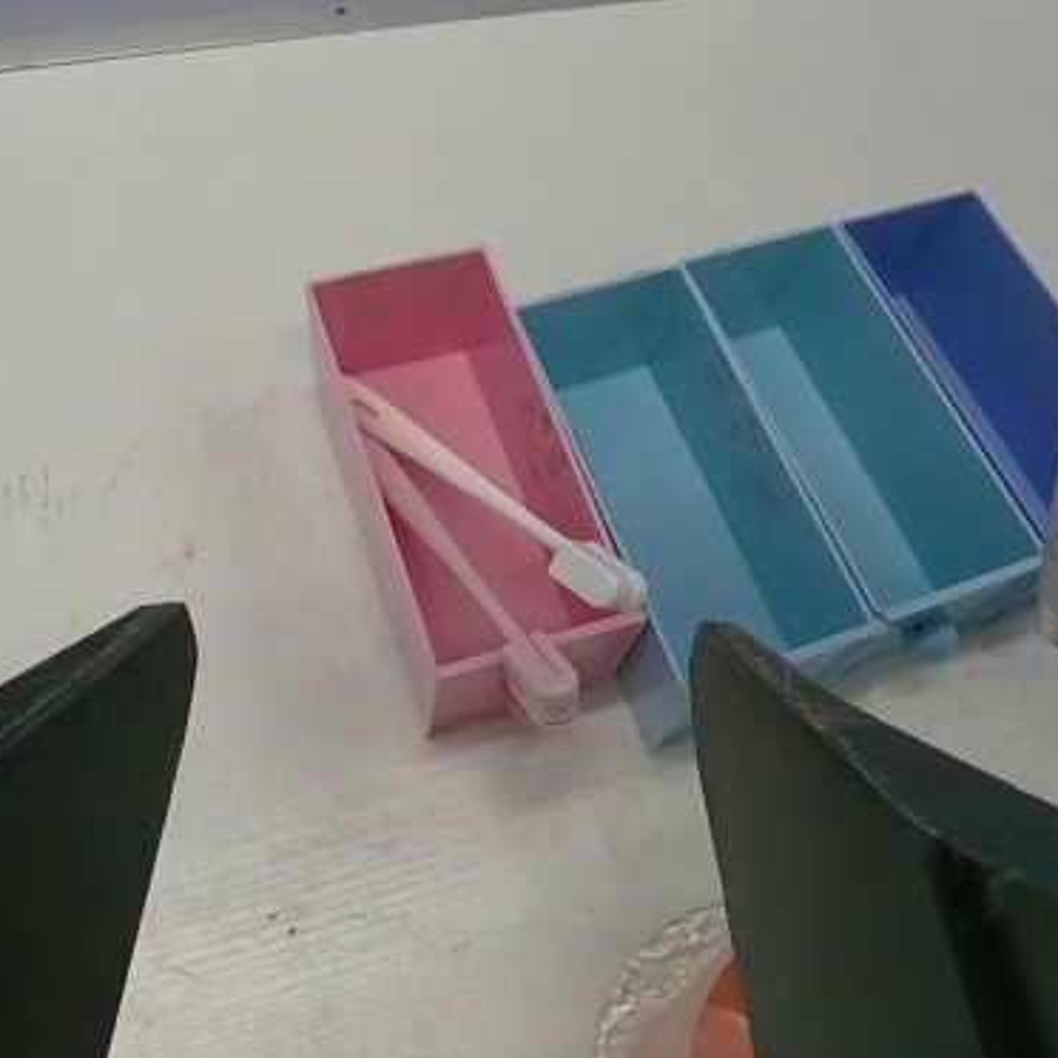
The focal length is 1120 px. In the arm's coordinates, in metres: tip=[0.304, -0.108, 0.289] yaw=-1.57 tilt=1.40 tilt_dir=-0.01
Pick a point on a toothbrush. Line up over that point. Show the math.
Toothbrush: pixel (584, 567)
Spot straight below the gripper: (381, 946)
Gap right in the image ≈ 0.057 m
Gap up in the image ≈ 0.108 m
Image right, in the arm's axes = (cos(yaw), sin(yaw)) = (cos(-1.57), sin(-1.57)) = (0.001, -1.000)
Image up, in the arm's axes = (-sin(yaw), cos(yaw)) = (1.000, 0.001)
Move = gap right × image right + gap up × image up = 0.057 × (0.001, -1.000) + 0.108 × (1.000, 0.001) = (0.108, -0.057) m
Target = tip + move = (0.304, -0.108) + (0.108, -0.057) = (0.412, -0.165) m
Length of the move = √(0.108² + (-0.057)²) = 0.122 m
Already lined up (within 0.02 m)? 0.122 ≥ 0.02, so no
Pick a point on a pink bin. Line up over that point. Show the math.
Pink bin: pixel (428, 334)
Spot straight below the gripper: (381, 946)
Gap right in the image ≈ 0.004 m
Gap up in the image ≈ 0.242 m
Image right, in the arm's axes = (cos(yaw), sin(yaw)) = (cos(-1.57), sin(-1.57)) = (0.001, -1.000)
Image up, in the arm's axes = (-sin(yaw), cos(yaw)) = (1.000, 0.001)
Move = gap right × image right + gap up × image up = 0.004 × (0.001, -1.000) + 0.242 × (1.000, 0.001) = (0.242, -0.004) m
Target = tip + move = (0.304, -0.108) + (0.242, -0.004) = (0.546, -0.112) m
Length of the move = √(0.242² + (-0.004)²) = 0.242 m
Already lined up (within 0.02 m)? 0.242 ≥ 0.02, so no
